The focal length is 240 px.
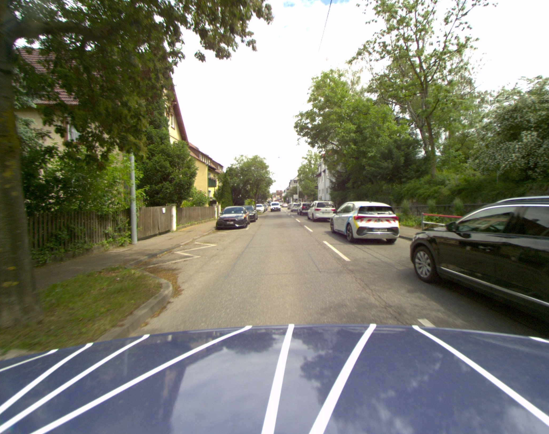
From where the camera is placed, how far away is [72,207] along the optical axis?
24.3ft

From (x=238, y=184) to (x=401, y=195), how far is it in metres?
20.4

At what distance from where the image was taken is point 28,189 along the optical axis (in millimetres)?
6333

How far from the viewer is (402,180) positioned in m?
18.4

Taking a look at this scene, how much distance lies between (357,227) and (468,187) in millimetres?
8244

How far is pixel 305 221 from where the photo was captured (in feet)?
64.1

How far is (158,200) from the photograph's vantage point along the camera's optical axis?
13829 millimetres

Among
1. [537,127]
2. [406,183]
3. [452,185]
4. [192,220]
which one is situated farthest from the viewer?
[406,183]

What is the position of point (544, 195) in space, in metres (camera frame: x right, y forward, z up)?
(10.48, 8.57, 0.83)

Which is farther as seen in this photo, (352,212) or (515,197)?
(515,197)

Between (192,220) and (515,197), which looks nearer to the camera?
(515,197)

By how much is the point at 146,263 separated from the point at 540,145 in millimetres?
15036

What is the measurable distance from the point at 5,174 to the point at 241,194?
34.0 metres

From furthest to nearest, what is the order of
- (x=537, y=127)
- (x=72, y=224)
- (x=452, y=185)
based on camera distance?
(x=452, y=185) → (x=537, y=127) → (x=72, y=224)

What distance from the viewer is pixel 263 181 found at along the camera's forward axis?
1279 inches

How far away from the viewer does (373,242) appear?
927 cm

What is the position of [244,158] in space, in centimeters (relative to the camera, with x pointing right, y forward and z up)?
(-398, 3344, 815)

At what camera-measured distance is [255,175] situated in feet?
101

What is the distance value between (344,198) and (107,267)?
28.6 metres

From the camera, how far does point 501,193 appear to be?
33.6 feet

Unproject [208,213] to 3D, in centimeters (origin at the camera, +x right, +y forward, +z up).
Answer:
(-552, 2124, 30)

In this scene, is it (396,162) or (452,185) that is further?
(396,162)

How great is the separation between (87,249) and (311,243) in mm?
7214
